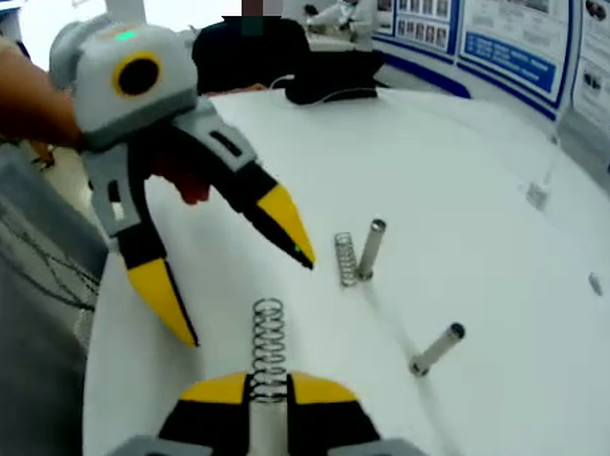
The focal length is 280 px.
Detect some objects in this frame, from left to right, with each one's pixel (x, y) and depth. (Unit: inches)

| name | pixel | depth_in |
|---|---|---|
| metal cylinder pin | [370, 251] | 8.0 |
| metal cylinder pin | [421, 364] | 6.2 |

